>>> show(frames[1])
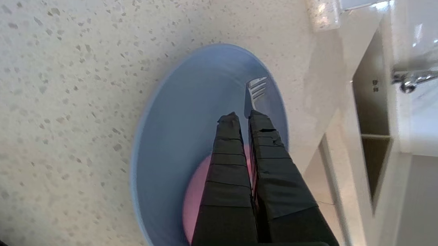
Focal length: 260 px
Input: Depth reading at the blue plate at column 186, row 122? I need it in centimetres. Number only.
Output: 21.0
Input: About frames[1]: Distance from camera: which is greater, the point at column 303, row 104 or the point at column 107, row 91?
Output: point at column 303, row 104
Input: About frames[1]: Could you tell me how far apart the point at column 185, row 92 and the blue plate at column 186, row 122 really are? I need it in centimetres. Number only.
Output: 2.4
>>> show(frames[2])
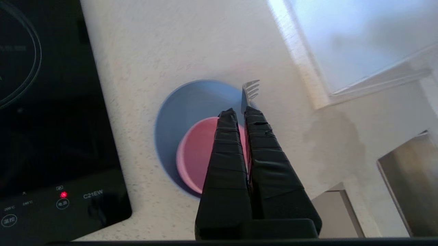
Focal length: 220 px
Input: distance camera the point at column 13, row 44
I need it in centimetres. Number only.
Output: 28.6
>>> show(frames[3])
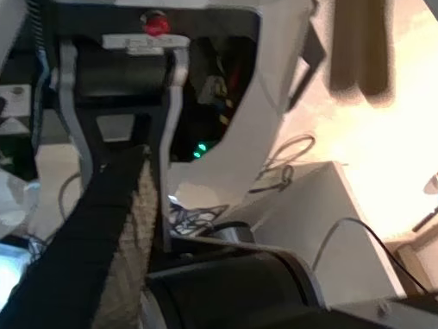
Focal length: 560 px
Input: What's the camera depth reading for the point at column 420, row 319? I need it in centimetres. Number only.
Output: 49.4
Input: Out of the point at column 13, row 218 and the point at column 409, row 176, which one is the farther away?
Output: point at column 409, row 176
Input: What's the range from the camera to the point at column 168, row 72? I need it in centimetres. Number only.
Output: 78.3
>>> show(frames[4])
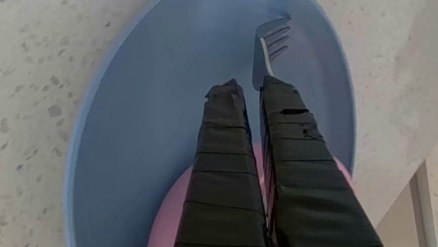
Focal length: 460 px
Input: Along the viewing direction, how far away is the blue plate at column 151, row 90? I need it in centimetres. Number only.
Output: 19.9
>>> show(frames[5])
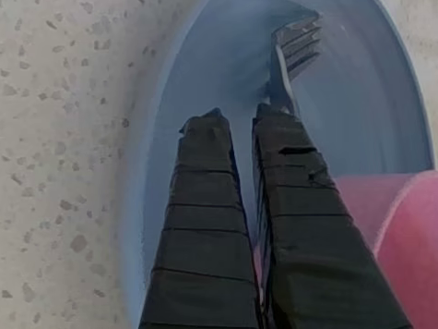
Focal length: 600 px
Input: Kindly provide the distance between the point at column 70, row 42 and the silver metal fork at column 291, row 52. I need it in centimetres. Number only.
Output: 9.9
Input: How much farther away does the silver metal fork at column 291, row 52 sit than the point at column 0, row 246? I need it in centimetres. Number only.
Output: 8.5
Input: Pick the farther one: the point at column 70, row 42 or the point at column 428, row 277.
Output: point at column 428, row 277
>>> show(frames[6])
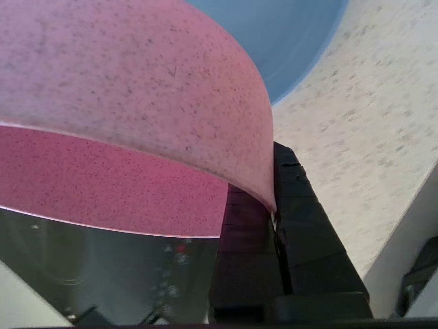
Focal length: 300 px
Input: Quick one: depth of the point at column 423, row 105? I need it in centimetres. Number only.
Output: 16.2
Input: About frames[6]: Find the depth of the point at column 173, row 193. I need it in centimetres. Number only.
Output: 18.4
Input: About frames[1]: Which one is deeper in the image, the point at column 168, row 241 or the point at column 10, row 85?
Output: point at column 168, row 241
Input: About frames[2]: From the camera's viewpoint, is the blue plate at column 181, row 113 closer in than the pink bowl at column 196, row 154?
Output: no
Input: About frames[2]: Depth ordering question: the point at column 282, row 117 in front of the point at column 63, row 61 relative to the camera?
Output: no
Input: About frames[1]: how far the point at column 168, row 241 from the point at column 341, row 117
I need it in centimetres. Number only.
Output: 44.5
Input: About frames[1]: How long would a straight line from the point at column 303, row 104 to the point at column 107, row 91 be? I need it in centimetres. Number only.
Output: 29.2
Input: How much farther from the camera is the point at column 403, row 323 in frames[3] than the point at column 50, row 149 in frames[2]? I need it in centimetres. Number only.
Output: 21.8
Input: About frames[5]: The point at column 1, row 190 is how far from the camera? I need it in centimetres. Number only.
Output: 15.3
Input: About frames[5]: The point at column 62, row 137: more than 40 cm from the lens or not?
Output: no
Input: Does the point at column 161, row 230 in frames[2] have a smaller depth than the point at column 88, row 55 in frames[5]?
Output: no
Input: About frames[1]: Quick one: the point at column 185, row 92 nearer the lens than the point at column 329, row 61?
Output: yes
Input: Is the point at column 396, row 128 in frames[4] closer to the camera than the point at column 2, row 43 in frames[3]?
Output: yes
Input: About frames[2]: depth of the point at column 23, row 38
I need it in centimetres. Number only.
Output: 29.2
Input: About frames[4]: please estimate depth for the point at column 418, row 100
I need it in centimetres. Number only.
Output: 42.1
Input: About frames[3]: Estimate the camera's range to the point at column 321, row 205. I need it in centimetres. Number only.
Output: 160.0
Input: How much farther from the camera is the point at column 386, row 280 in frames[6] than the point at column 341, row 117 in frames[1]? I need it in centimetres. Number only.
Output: 52.7
